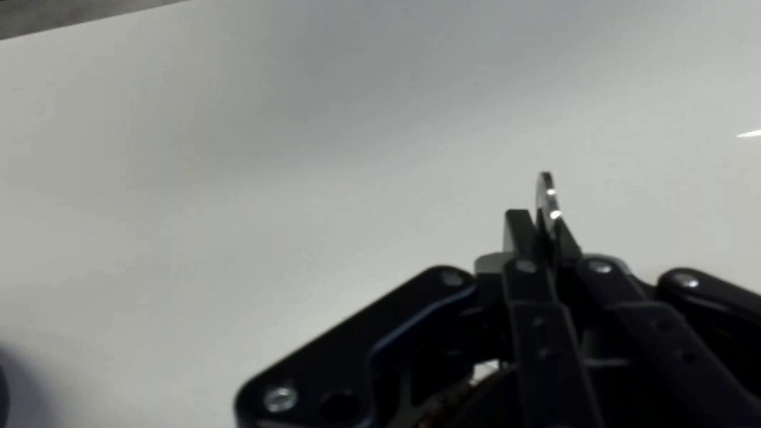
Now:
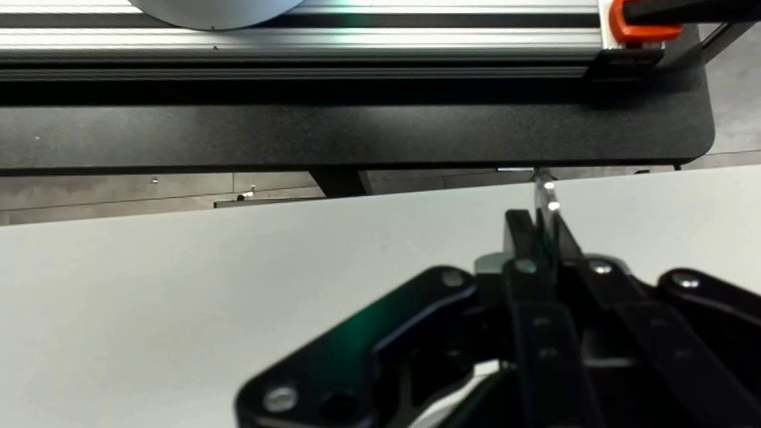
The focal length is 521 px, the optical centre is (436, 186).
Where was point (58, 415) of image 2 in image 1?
[120, 220]
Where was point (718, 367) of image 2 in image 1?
on the gripper
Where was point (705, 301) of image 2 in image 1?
on the gripper
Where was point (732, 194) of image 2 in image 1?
out of view
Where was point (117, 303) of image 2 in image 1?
[144, 108]
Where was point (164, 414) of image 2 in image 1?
[223, 206]
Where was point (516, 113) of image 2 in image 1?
out of view
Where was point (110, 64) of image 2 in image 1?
out of view
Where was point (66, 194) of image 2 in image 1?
hidden
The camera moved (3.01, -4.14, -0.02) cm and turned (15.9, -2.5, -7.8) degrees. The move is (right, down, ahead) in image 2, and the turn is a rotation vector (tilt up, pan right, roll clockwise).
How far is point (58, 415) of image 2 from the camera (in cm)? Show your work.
In image 1: (120, 220)
Lens distortion: small
With the camera's turn undone = (120, 220) rotated by (-15.9, 2.5, 7.8) degrees = (125, 324)
Disparity in y = 324 - 415 = -91 px
Pixels from centre = 324 - 186 = 138 px
Depth = (focal length * move down - pixels from centre * move ahead) / disparity = (521 * (-4.14) - 138 * (-0.02)) / (-91) = (-2156.94 - (-2.76)) / (-91) = -2154.18 / (-91) = 23.7 cm
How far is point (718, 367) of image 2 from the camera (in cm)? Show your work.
In image 1: it moves with the camera, so can't triangulate
Depth by eye: about 8.7 cm
